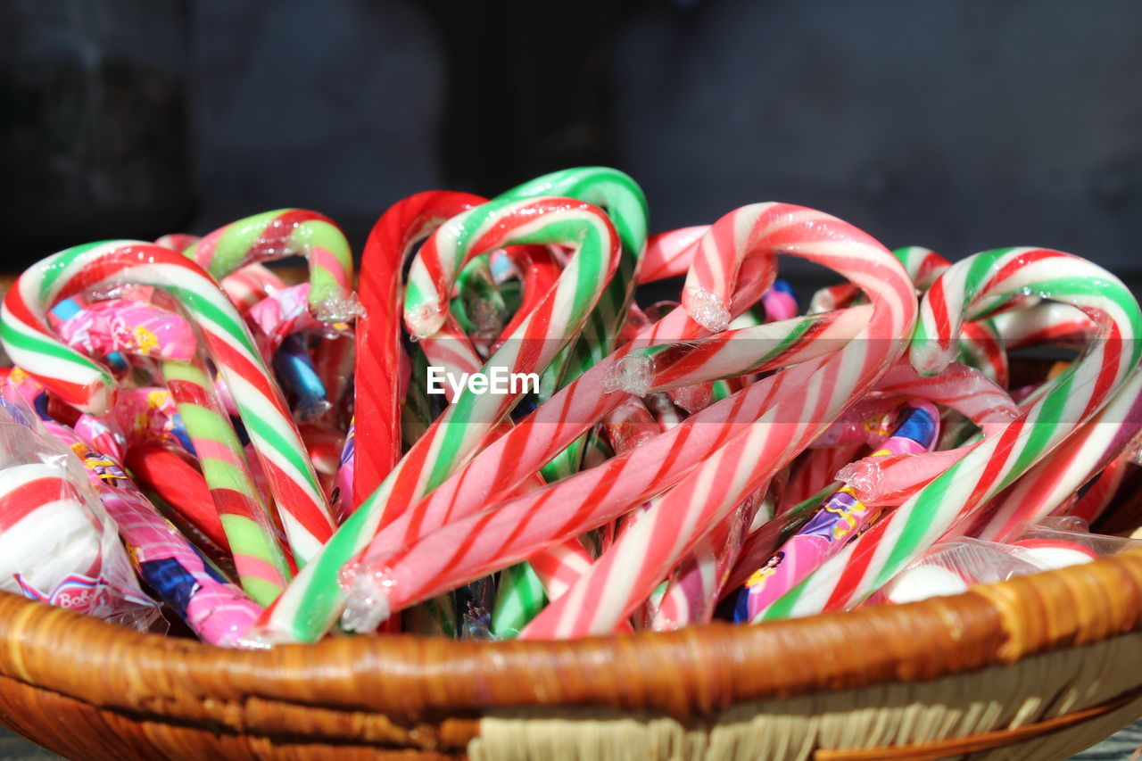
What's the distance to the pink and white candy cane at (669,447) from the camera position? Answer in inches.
About 10.3 inches
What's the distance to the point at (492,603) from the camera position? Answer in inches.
About 10.9 inches
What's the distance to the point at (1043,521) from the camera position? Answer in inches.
About 11.3 inches
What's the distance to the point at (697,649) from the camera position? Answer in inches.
About 8.2 inches
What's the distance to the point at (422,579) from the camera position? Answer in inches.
About 9.2 inches
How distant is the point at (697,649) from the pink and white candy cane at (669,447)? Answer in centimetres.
About 6.0 centimetres
